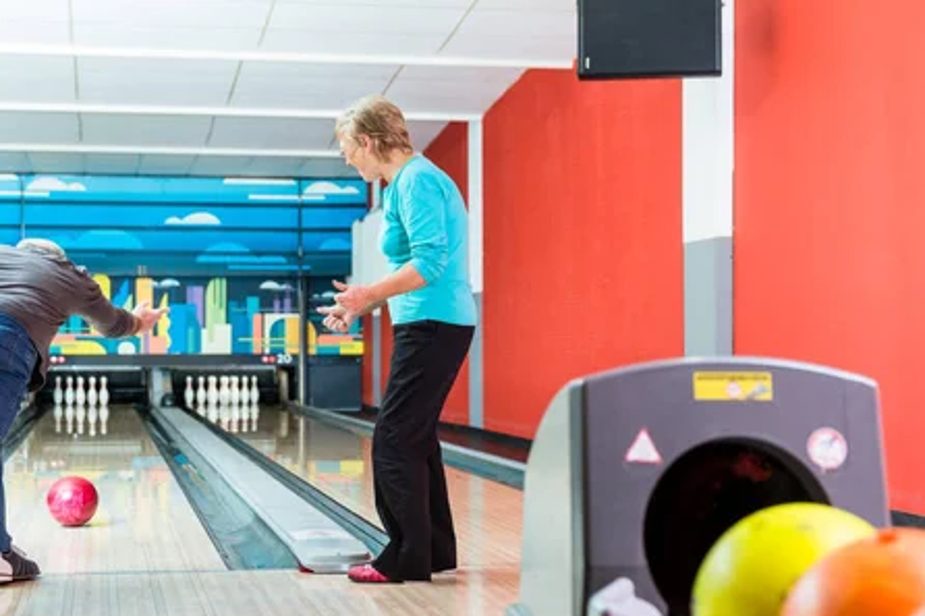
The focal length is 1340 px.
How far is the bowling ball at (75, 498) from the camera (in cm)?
416.0
